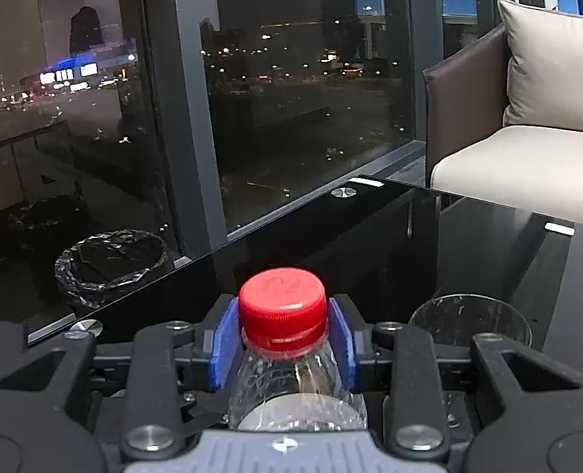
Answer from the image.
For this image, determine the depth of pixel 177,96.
It's roughly 116.5 centimeters from the lens.
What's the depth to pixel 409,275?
51.9 centimeters.
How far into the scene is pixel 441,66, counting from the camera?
The depth is 94.6 centimeters.
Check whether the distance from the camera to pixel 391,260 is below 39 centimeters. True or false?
false
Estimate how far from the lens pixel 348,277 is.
Depth: 53.2 centimeters.
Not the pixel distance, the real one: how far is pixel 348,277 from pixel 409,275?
It's about 7.2 centimeters.
